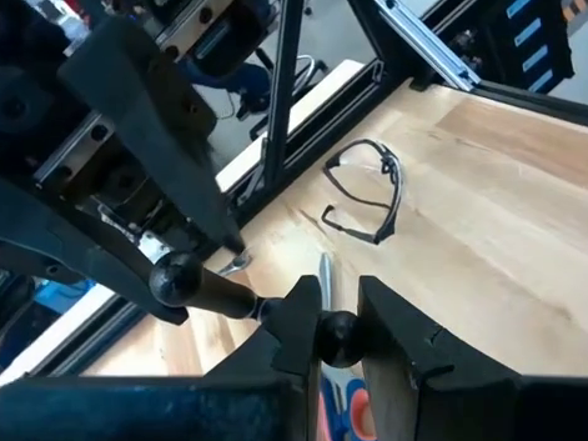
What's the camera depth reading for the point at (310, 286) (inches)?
3.9 inches
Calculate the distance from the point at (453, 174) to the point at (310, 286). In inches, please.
12.9 inches
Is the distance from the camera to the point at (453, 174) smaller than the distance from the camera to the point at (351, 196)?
yes
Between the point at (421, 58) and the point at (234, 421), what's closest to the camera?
the point at (234, 421)
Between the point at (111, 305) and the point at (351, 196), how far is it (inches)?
15.3 inches
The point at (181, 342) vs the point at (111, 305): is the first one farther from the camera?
no
